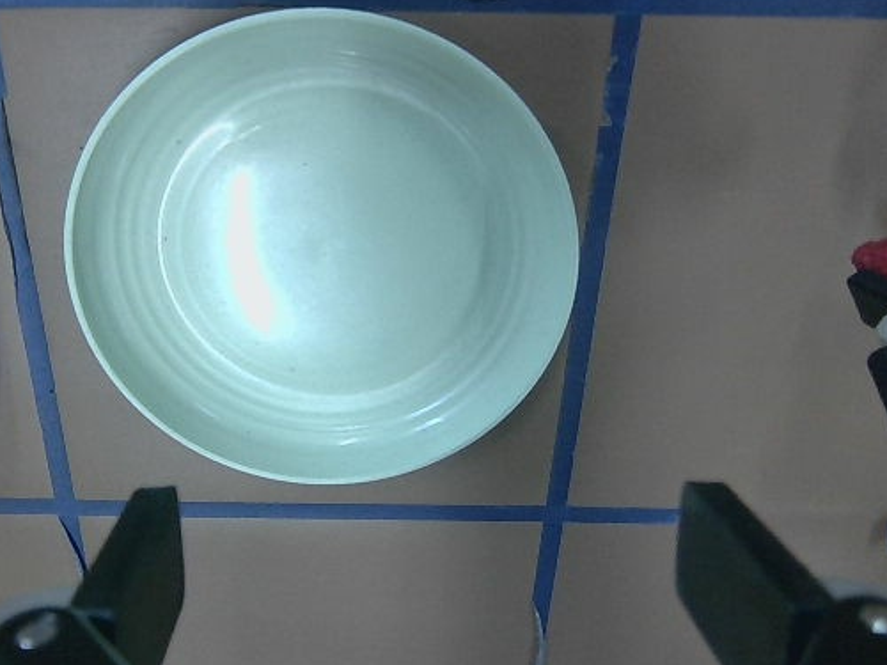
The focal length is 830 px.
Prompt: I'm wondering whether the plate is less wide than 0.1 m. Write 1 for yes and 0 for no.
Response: 0

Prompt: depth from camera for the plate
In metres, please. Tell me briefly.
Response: Approximately 0.332 m.

